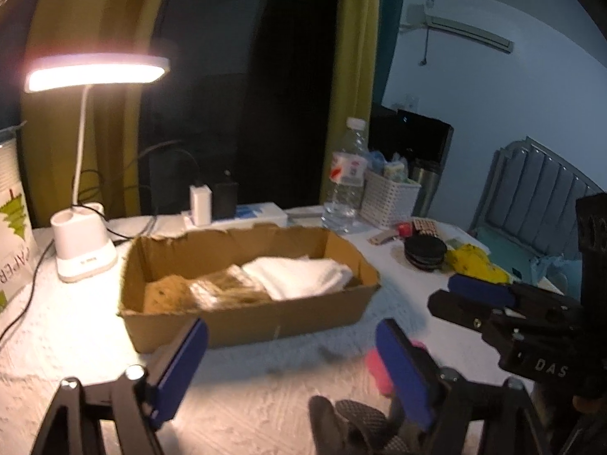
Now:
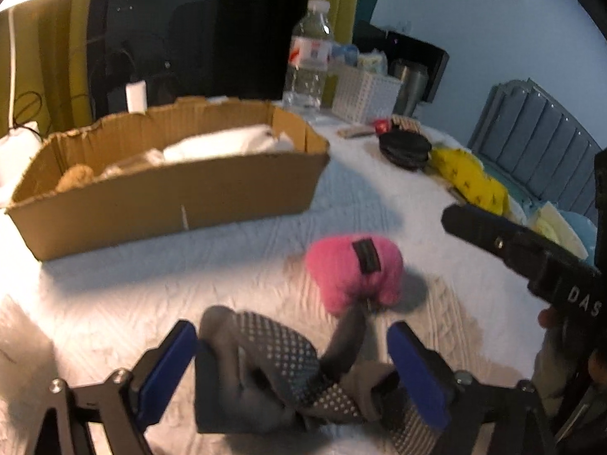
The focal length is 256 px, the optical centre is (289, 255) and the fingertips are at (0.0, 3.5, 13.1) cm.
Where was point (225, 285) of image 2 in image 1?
[312, 380]
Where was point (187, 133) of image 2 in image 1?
[261, 252]
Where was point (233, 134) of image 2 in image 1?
[307, 265]
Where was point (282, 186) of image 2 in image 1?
[347, 309]
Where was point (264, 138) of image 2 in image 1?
[334, 272]
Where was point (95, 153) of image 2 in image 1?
[178, 258]
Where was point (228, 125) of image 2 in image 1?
[295, 248]
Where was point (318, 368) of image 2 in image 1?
[385, 427]
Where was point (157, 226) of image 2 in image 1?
[252, 337]
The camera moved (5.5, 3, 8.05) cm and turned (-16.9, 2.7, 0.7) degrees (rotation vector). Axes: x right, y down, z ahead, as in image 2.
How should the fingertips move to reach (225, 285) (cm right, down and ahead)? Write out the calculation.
In image 1: (312, 380)
Lens distortion: too large to triangulate
Estimated depth ≈ 16.9 cm
Right of the camera ≈ -4.4 cm
Down from the camera ≈ 2.0 cm
Offset = (right, down, depth) - fingertips = (-4.4, 2.0, 16.9) - (0.0, 3.5, 13.1) = (-4.4, -1.5, 3.8) cm
Would the fingertips close on that exact spot? no
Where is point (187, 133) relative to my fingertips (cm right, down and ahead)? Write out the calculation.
In image 1: (261, 252)
Lens distortion: too large to triangulate
Estimated depth ≈ 23.5 cm
Right of the camera ≈ -10.9 cm
Down from the camera ≈ -13.0 cm
Offset = (right, down, depth) - fingertips = (-10.9, -13.0, 23.5) - (0.0, 3.5, 13.1) = (-10.9, -16.5, 10.4) cm
Would the fingertips close on that exact spot? no
